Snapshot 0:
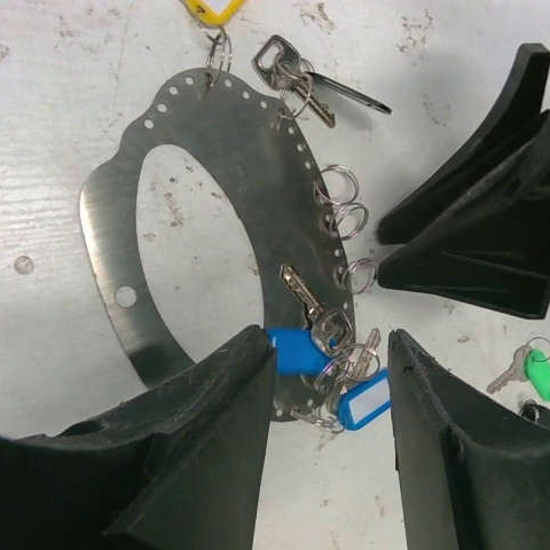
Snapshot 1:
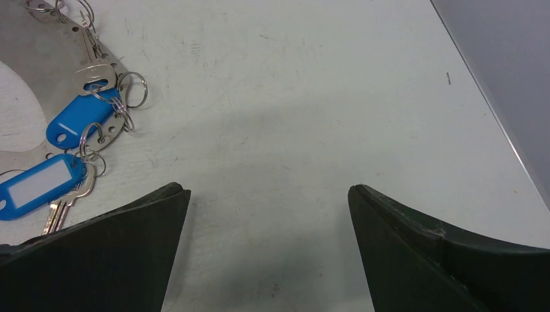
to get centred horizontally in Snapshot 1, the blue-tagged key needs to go right.
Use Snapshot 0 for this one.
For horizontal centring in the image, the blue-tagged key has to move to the left.
